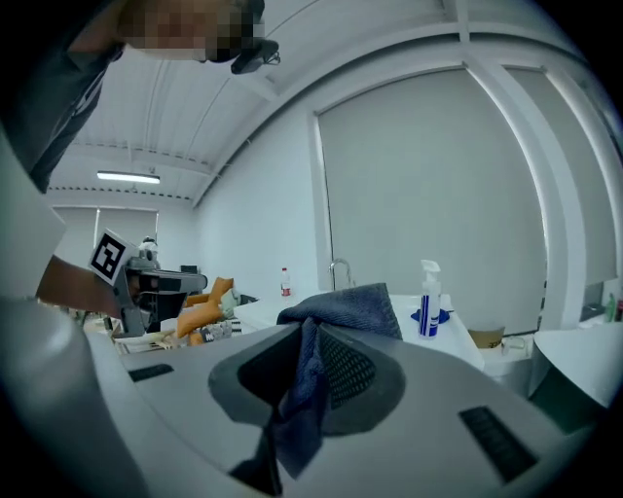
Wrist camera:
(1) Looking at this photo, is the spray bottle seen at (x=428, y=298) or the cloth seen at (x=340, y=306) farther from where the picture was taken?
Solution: The spray bottle.
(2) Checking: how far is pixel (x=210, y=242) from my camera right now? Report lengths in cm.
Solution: 250.3 cm.
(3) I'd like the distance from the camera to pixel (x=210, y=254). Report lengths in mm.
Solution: 2485 mm.
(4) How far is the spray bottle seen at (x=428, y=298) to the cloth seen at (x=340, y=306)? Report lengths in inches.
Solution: 16.0 in.
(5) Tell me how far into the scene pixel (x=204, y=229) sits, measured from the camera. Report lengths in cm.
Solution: 277.8 cm.
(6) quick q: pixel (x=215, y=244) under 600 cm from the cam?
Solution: Yep.
